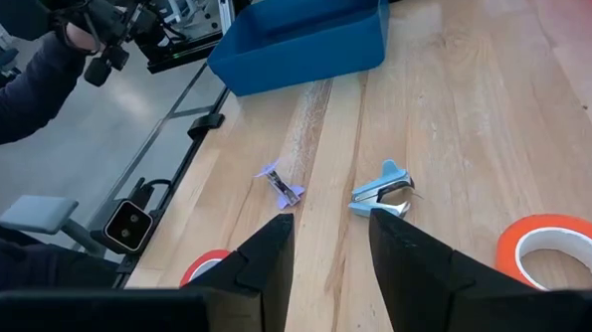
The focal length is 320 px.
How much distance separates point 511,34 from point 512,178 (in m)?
0.204

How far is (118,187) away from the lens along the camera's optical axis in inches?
80.94

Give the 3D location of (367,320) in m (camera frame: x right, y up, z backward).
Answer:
(0.049, -0.106, -0.218)

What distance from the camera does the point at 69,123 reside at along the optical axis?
3.239 m

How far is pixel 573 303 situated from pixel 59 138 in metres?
3.807

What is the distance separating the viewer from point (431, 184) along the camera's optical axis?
0.880ft

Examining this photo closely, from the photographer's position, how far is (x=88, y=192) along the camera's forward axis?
2173 mm

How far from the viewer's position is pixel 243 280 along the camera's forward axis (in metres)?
0.060

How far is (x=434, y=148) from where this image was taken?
0.291 metres

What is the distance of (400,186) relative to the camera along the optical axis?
258 millimetres

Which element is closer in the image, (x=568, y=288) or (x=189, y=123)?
(x=568, y=288)

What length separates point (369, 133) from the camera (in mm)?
337

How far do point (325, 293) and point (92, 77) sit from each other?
417mm

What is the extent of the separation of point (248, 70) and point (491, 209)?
349 mm

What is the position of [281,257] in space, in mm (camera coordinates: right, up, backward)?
(-3, -21, -74)

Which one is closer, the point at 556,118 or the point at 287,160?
the point at 556,118

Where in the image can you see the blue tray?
(298, 36)

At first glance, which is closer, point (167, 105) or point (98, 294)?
point (98, 294)
